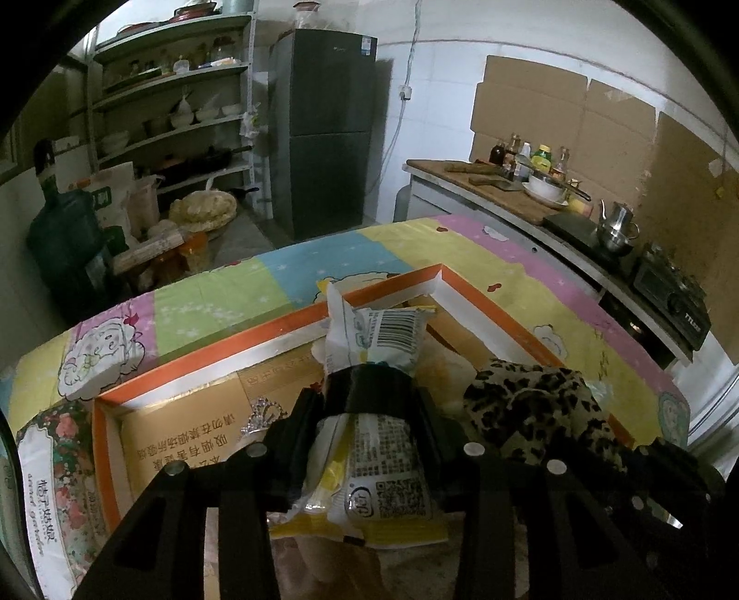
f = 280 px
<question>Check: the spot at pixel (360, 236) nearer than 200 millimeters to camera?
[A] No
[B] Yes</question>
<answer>[A] No</answer>
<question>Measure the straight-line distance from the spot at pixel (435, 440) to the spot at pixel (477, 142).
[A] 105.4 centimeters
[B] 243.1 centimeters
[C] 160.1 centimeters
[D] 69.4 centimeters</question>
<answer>[C] 160.1 centimeters</answer>
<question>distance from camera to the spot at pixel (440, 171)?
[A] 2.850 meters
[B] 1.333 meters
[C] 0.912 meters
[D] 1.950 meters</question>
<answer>[C] 0.912 meters</answer>
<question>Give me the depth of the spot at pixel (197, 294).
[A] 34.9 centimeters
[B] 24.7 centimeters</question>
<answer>[B] 24.7 centimeters</answer>
